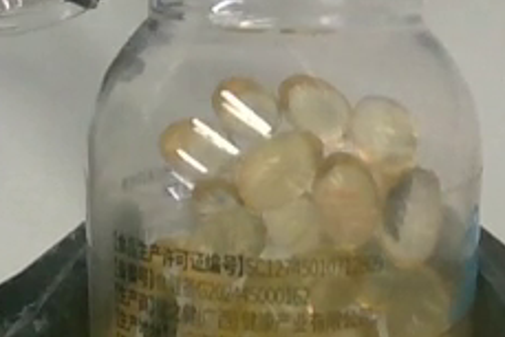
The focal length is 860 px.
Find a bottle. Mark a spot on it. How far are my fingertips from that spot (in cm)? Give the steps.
Where the fingertips would meet: pixel (284, 224), depth: about 14.9 cm
Bottle: pixel (285, 137), depth: about 9.0 cm
Forward = object depth - fingertip depth = 9.0 - 14.9 = -5.9 cm
Right of the fingertips: about 0.1 cm
Down from the fingertips: about -1.6 cm
Distance = sqrt(forward^2 + right^2 + down^2) = sqrt((-5.9)^2 + 0.1^2 + (-1.6)^2) = 6.1 cm
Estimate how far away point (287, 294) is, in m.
0.089
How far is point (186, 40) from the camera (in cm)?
9.5
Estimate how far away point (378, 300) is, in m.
0.092
